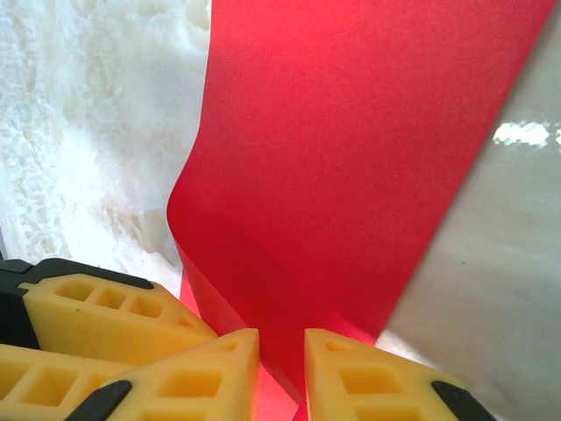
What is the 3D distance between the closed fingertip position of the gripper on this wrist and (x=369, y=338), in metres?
0.026

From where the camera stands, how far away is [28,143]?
1.027ft

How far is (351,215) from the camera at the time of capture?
95 mm

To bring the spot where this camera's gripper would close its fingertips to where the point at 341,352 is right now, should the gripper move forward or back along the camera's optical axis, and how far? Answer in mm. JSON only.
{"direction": "back", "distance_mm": 18}

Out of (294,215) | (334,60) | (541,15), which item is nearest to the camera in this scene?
(541,15)

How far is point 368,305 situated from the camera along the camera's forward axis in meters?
0.097

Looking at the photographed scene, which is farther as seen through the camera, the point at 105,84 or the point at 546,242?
the point at 105,84

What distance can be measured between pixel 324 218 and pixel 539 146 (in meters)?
0.054

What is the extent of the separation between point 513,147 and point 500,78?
14mm

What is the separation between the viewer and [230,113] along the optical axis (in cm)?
12.0

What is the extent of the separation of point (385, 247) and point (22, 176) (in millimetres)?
405

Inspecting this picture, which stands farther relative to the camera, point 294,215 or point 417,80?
point 294,215

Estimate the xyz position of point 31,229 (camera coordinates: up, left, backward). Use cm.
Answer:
(-1.7, 27.9, -38.2)

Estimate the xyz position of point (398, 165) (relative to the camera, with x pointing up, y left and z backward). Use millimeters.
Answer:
(12, -28, -83)

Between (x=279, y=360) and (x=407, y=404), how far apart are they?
79 mm

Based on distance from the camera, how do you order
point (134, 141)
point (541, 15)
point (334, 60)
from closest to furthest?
point (541, 15) < point (334, 60) < point (134, 141)

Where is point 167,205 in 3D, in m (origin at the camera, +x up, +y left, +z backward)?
(0.004, 0.053, -0.163)

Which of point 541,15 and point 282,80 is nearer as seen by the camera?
point 541,15

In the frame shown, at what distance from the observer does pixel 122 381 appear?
0.063 meters

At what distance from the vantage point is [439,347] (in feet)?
0.284

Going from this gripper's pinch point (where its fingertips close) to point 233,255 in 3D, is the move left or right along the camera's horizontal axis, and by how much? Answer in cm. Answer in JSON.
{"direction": "left", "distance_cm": 1.9}

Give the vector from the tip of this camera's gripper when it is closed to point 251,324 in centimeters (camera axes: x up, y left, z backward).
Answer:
(-0.8, 1.2, -4.1)

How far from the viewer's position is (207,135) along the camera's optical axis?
132mm

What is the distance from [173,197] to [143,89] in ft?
0.166

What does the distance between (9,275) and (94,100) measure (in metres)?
0.123

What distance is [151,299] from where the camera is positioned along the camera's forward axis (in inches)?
4.64

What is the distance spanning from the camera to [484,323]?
78mm
